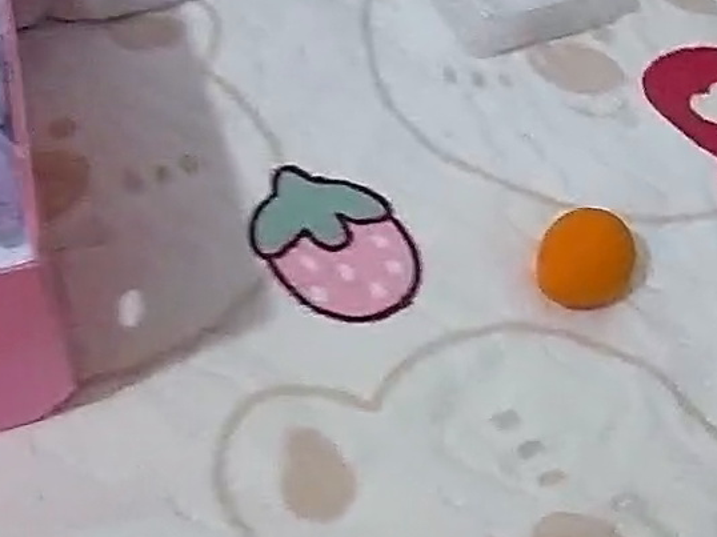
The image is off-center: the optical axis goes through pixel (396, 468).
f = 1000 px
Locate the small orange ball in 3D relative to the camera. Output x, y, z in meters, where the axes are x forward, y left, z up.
(0.397, -0.079, 0.056)

